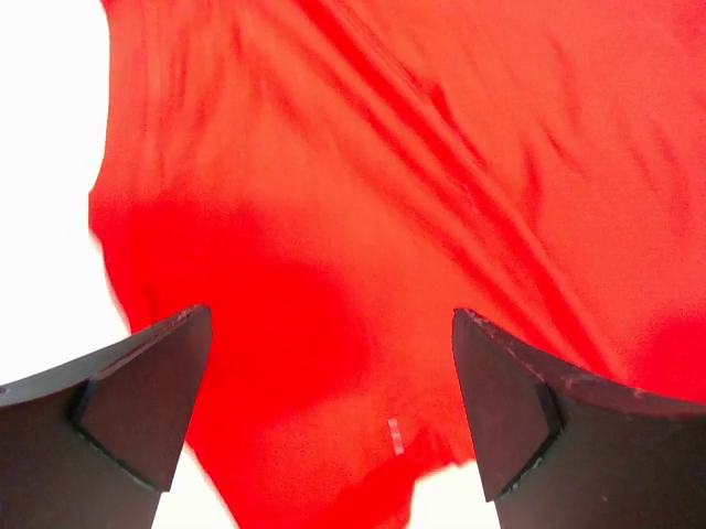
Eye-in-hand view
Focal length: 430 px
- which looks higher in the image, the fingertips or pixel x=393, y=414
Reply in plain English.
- In the image, the fingertips appear higher than pixel x=393, y=414.
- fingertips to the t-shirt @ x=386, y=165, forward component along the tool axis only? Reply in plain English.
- It's 0.137 metres.
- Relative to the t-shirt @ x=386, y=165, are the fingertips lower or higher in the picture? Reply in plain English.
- In the picture, the fingertips appear lower than the t-shirt @ x=386, y=165.
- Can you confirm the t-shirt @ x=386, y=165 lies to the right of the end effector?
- yes
